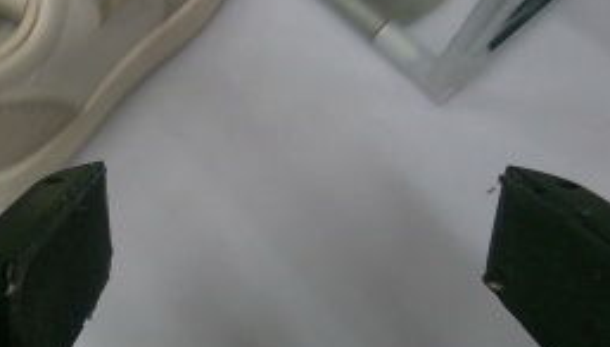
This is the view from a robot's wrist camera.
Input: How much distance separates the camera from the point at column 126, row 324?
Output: 0.15 m
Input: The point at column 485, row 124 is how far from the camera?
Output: 0.20 m
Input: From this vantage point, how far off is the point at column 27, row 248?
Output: 0.07 m
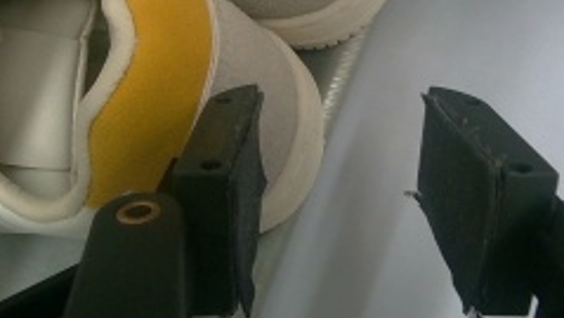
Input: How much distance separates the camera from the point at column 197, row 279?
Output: 0.08 m
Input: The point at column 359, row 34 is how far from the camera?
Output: 0.15 m
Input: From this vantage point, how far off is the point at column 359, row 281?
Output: 0.15 m
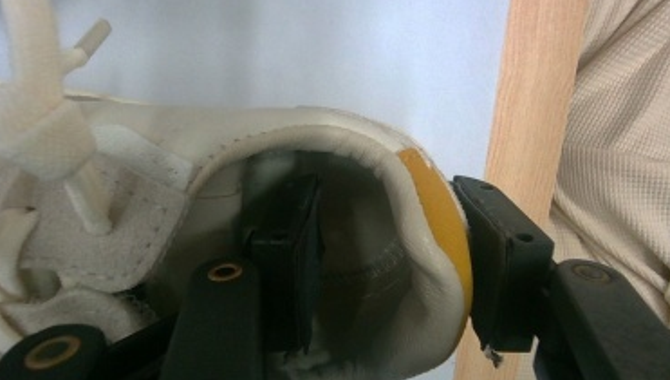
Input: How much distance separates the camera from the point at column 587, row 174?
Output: 0.22 m
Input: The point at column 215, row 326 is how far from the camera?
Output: 0.06 m
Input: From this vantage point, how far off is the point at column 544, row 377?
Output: 0.07 m
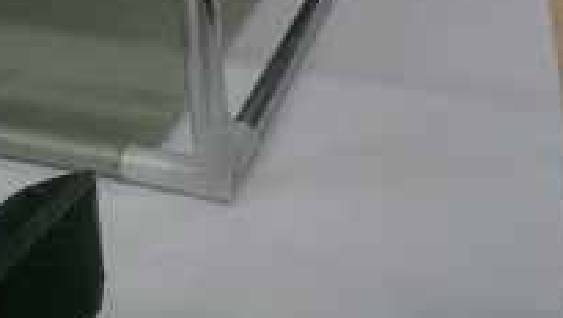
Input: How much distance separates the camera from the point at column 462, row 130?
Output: 0.21 m
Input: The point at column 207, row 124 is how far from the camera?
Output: 0.16 m
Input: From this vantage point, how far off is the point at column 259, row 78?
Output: 0.22 m
